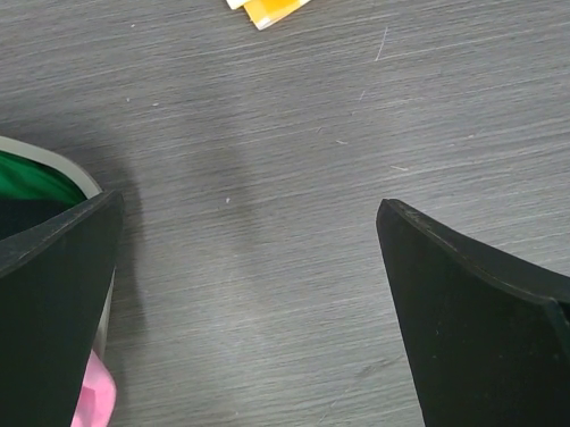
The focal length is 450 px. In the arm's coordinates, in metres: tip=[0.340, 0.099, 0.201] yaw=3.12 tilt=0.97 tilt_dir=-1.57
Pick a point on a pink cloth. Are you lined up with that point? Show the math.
Pink cloth: at (97, 401)
Spot straight below the gripper: (262, 200)
Error right in the picture ≈ -0.093 m
Error up in the picture ≈ -0.115 m
Picture right, in the arm's axes = (cos(yaw), sin(yaw)) = (cos(3.12), sin(3.12)) = (-1.000, 0.022)
Picture up, in the arm's axes = (-sin(yaw), cos(yaw)) = (-0.022, -1.000)
Move = error right * picture right + error up * picture up = -0.093 * (-1.000, 0.022) + (-0.115) * (-0.022, -1.000) = (0.096, 0.113) m
Target = tip + move = (0.340, 0.099) + (0.096, 0.113) = (0.436, 0.212) m
Length of the move = sqrt(0.096^2 + 0.113^2) = 0.148 m
Lined up (within 0.02 m)? 0.148 >= 0.02, so no
